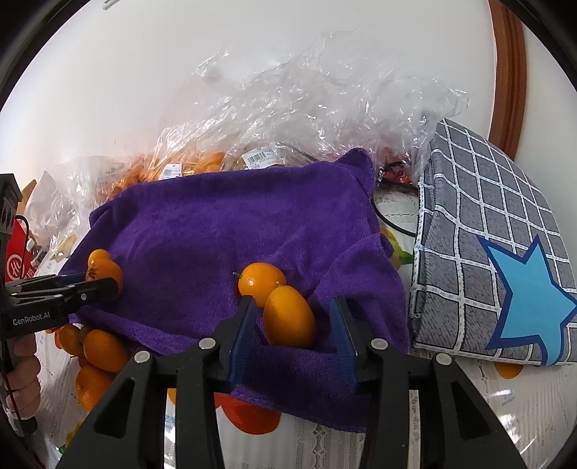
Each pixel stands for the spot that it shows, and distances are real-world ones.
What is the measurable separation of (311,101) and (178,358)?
315mm

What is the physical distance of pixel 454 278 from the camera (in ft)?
0.445

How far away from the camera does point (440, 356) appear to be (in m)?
0.062

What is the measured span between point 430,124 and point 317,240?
0.183 meters

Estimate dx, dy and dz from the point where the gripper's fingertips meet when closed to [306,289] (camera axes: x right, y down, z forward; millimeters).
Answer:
(9, -3, 35)

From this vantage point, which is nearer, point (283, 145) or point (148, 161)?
point (283, 145)

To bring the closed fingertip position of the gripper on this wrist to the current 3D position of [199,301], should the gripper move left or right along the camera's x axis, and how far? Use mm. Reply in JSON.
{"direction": "left", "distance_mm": 76}

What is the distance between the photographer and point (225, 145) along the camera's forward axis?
1.029 ft

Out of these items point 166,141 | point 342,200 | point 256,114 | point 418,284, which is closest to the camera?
point 418,284

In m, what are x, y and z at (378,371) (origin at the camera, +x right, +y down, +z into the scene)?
(0.030, 0.044, 0.064)

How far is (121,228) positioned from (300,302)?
0.922 ft

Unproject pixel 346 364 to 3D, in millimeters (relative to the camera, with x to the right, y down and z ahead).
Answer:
(21, 46, 76)

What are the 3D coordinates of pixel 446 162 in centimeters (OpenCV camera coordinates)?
(17.3, -9.3, 19.2)

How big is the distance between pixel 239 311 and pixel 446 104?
32.6 centimetres

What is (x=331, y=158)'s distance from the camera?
0.849 feet

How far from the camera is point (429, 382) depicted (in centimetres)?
5.6

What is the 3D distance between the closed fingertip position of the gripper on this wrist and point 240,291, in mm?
43

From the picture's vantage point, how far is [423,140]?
0.184 m

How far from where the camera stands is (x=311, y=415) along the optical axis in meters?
0.087

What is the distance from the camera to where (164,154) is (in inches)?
12.88

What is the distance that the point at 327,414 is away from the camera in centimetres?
8.4

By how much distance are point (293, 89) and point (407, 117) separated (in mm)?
166

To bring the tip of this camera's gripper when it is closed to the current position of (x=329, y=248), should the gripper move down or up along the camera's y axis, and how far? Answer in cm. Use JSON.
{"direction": "up", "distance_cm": 3.4}

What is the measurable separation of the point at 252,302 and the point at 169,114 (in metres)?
0.391

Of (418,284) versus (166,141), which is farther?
(166,141)

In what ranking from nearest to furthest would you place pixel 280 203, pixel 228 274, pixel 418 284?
1. pixel 418 284
2. pixel 228 274
3. pixel 280 203

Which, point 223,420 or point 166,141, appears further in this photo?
point 166,141
